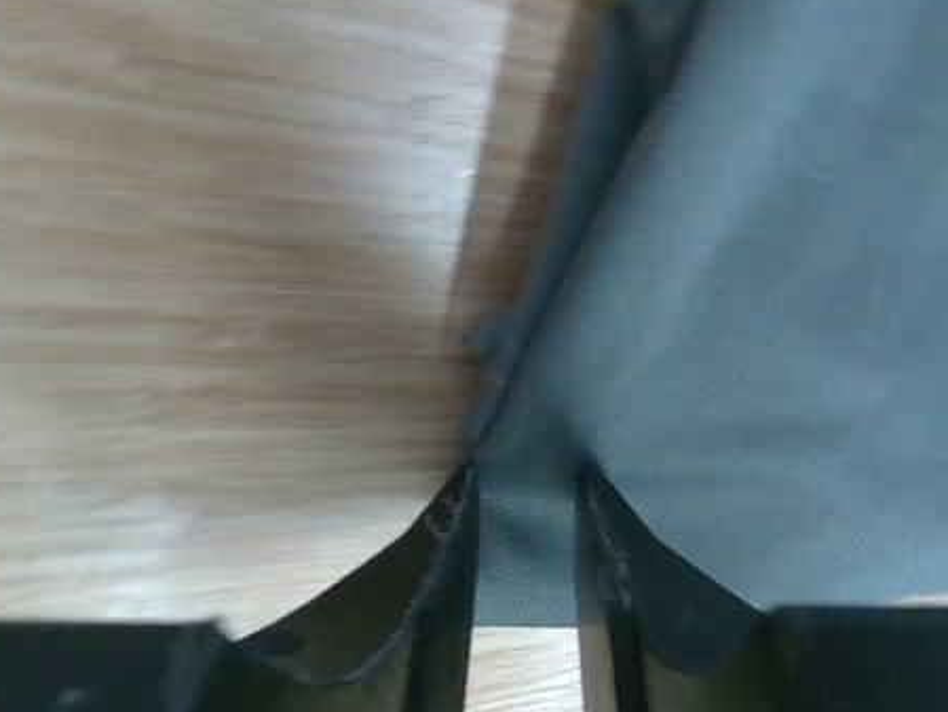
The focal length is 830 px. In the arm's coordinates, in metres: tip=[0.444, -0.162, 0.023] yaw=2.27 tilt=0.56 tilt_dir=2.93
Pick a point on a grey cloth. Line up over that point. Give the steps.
Grey cloth: at (868, 307)
Going straight down, the gripper lands at: (527, 483)
Gap right in the picture ≈ 0.073 m
Gap up in the picture ≈ 0.022 m
Picture right, in the arm's axes = (cos(yaw), sin(yaw)) = (cos(2.27), sin(2.27)) = (-0.644, 0.765)
Picture up, in the arm's axes = (-sin(yaw), cos(yaw)) = (-0.765, -0.644)
Move = gap right × picture right + gap up × picture up = 0.073 × (-0.644, 0.765) + 0.022 × (-0.765, -0.644) = (-0.064, 0.042) m
New position = tip + move = (0.444, -0.162) + (-0.064, 0.042) = (0.380, -0.120) m
Distance to move = √((-0.064)² + 0.042²) = 0.077 m
Lined up before the move (within 0.02 m)? 0.077 ≥ 0.02, so no
